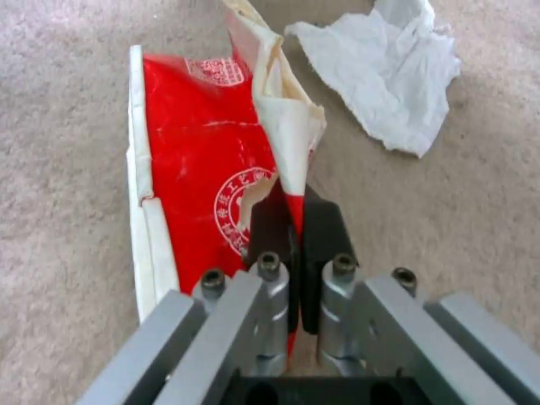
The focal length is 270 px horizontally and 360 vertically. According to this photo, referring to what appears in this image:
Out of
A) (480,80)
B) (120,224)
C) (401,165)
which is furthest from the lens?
(480,80)

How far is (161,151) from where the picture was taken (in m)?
0.150

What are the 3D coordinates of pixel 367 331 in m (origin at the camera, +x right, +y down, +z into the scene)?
(0.028, 0.029, 0.081)

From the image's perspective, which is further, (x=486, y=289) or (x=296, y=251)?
(x=486, y=289)

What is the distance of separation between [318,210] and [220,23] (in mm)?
178

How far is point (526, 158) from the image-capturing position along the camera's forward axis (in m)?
0.189

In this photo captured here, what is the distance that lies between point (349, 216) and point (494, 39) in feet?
0.839

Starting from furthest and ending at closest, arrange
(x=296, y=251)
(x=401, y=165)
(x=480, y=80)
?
1. (x=480, y=80)
2. (x=401, y=165)
3. (x=296, y=251)

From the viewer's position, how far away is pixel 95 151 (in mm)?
155

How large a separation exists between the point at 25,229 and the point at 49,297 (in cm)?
3.3

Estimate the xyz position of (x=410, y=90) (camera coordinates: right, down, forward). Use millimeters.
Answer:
(100, -61, 196)

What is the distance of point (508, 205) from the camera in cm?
16.6

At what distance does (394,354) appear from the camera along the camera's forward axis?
7.0 cm

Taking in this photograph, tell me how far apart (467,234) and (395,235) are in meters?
0.044

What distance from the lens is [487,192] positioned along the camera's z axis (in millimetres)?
169

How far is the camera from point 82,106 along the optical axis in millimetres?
170

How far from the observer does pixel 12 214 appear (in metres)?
0.131

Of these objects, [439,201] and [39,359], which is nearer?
[39,359]

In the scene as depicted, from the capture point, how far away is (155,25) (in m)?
0.222

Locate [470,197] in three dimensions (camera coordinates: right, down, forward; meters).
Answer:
(0.121, -0.002, 0.166)

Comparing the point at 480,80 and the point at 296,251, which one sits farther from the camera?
the point at 480,80

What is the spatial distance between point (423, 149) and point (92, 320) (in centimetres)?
19.5

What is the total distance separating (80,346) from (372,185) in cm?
15.6
